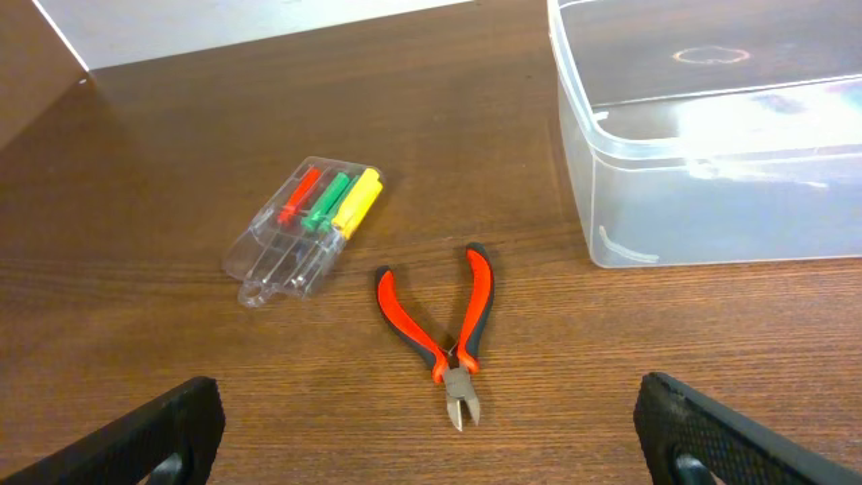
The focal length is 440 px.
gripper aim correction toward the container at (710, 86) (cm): right 21, up 4
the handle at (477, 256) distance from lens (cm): 26
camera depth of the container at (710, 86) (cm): 32
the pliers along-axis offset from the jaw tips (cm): 10
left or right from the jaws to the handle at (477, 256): right
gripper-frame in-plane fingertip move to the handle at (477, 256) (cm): right 3, down 5
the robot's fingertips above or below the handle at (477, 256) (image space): below
